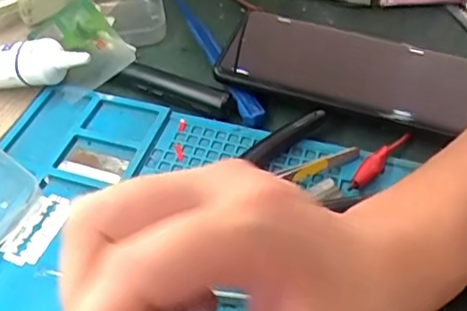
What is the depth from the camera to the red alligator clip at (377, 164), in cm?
30.7
